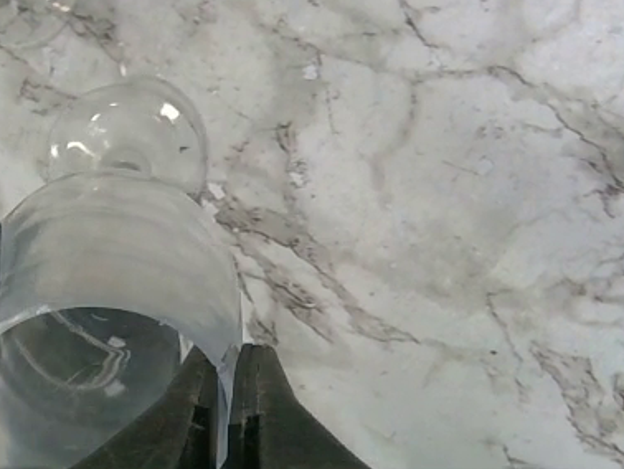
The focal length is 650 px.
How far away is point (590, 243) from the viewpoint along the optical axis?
286mm

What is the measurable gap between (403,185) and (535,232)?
2.35 inches

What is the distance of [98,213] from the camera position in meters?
0.147

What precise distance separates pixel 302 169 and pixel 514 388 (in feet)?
0.477

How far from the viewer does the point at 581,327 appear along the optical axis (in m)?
0.299

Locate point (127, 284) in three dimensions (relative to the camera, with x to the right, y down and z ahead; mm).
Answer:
(-37, 10, 127)

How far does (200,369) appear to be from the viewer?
0.120 m

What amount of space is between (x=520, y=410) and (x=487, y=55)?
0.167 metres

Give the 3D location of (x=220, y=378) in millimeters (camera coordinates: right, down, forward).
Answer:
(-17, 27, 118)

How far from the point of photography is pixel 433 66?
0.882ft

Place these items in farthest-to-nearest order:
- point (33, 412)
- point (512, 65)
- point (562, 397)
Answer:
point (562, 397) → point (512, 65) → point (33, 412)

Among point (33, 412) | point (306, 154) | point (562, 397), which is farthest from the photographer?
point (562, 397)

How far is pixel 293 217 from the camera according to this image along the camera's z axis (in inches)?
11.72

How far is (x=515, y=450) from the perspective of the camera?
32.5 centimetres

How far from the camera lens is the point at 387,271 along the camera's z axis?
301mm

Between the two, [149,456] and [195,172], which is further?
[195,172]

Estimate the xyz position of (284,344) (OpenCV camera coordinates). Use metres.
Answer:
(-0.014, 0.055, 0.321)

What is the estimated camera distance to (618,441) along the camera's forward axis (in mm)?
316

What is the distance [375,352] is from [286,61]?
142 millimetres

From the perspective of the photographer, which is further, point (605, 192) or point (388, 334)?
point (388, 334)

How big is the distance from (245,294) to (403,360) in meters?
0.083

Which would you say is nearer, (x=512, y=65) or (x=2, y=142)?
(x=512, y=65)
